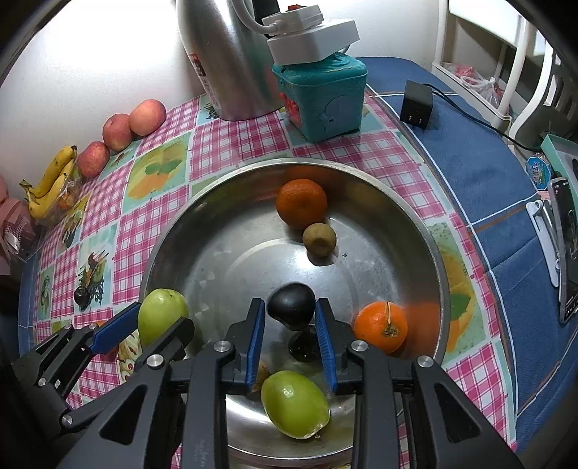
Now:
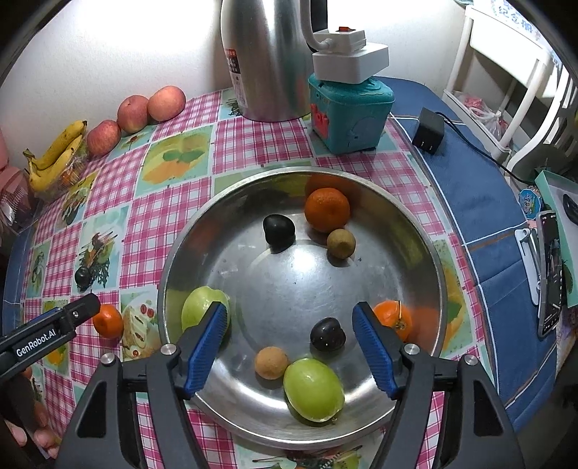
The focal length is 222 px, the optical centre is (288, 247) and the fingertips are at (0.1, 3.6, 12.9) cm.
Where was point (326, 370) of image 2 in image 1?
[306, 383]
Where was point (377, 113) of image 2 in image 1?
[349, 90]
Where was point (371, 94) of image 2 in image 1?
[337, 70]
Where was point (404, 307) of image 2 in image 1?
[396, 307]
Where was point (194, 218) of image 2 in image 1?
[167, 229]
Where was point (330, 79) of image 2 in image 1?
[290, 63]
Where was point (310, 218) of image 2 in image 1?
[281, 215]
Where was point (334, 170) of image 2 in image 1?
[309, 158]
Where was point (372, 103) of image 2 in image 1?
[341, 80]
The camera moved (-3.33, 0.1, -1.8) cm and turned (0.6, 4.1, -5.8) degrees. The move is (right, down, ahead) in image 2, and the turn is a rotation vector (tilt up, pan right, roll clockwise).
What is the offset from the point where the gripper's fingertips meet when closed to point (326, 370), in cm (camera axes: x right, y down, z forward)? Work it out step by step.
Same point in image 1: (306, 383)
Lens distortion: too large to triangulate
Depth by eye ≈ 13.6 cm
Right of the camera ≈ 2.7 cm
Down from the camera ≈ 8.6 cm
From the fingertips = (right, down, depth) − fingertips = (2.7, 8.6, 13.6) − (0.1, 3.6, 12.9) = (2.6, 5.0, 0.7) cm
Would the fingertips close on that exact spot? no
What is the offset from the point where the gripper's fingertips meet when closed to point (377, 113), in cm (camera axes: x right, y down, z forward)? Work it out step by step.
Same point in image 1: (349, 90)
Lens distortion: too large to triangulate
Depth by eye ≈ 19.1 cm
Right of the camera ≈ 9.5 cm
Down from the camera ≈ -14.4 cm
From the fingertips = (right, down, depth) − fingertips = (9.5, -14.4, 19.1) − (0.1, 3.6, 12.9) = (9.4, -18.0, 6.2) cm
Would the fingertips close on that exact spot? no
